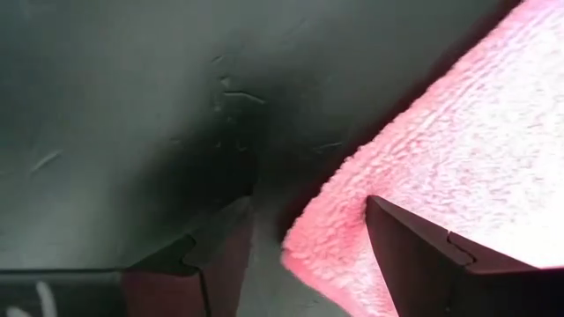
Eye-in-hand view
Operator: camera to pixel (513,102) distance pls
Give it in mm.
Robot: Estimated at 113 millimetres.
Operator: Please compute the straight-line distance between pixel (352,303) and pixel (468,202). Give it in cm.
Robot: Approximately 6.6 centimetres.
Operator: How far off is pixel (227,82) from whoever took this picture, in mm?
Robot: Around 98 millimetres.
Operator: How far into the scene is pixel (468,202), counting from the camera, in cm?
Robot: Roughly 12.0 centimetres from the viewpoint.
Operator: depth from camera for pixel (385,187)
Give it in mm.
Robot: Around 112 millimetres.
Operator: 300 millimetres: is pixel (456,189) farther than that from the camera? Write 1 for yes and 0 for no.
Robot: 0
